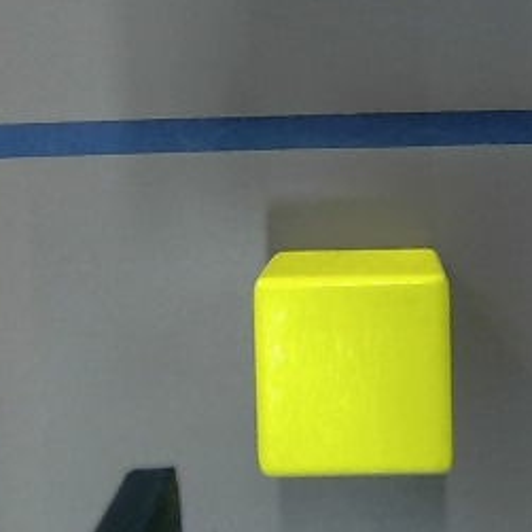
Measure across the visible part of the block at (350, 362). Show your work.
Actual size ≈ 4.9 cm
Edges: (257, 364), (450, 360)
Size in pixels = √((450 − 257)² + (364 − 360)²) = 193 px
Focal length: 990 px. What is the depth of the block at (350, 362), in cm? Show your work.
Depth = focal length × actual size / size in pixels = 990 × 4.9 / 193 = 25.1 cm
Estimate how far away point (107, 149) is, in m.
0.298
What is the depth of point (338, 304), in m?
0.249
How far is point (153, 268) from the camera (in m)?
0.301
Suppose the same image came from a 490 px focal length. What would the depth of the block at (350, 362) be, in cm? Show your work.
Depth = focal length × actual size / size in pixels = 490 × 4.9 / 193 = 12.4 cm
